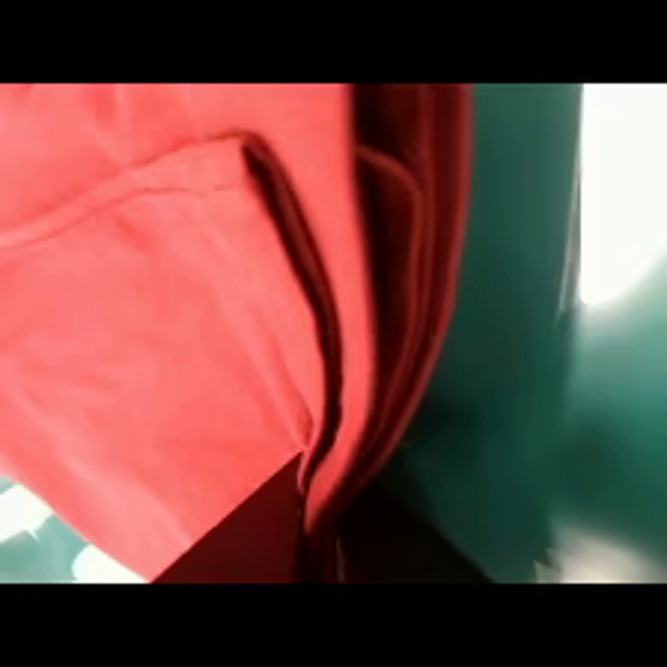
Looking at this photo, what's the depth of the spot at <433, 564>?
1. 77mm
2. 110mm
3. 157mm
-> 2. 110mm
